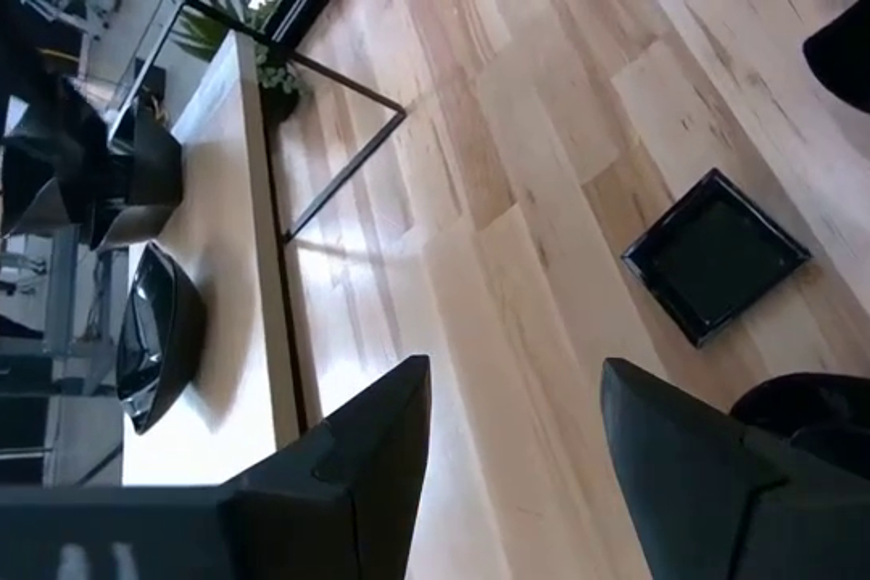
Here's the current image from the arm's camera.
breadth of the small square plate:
66 millimeters
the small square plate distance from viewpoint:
259 millimeters
